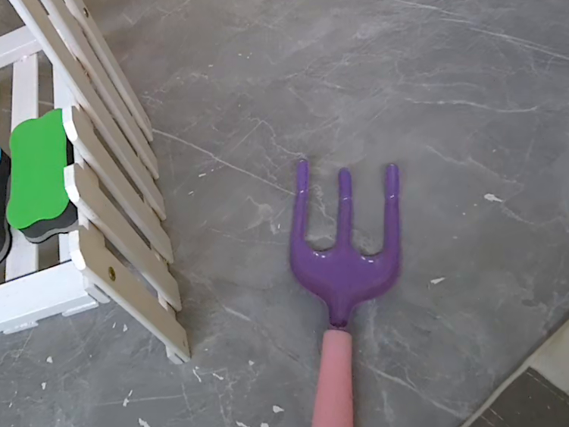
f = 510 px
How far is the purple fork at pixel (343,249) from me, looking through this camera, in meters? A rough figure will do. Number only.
0.38
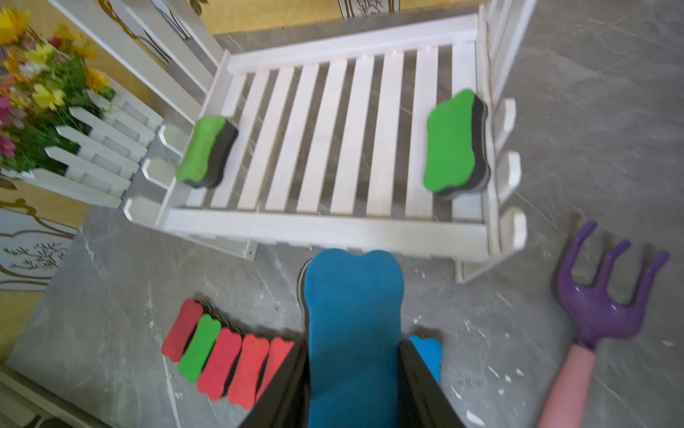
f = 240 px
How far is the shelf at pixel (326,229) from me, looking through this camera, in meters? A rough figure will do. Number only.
0.19
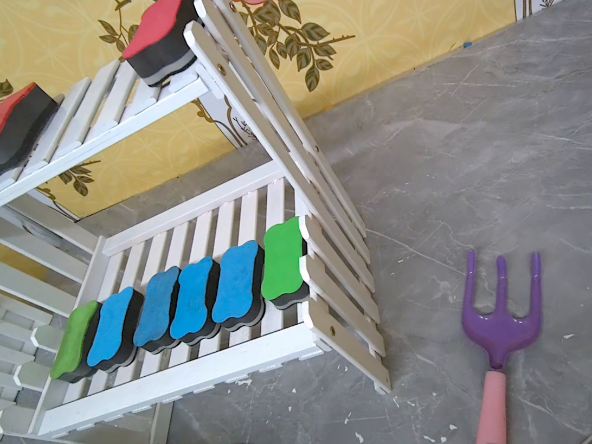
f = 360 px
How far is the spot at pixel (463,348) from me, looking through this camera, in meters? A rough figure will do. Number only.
0.32
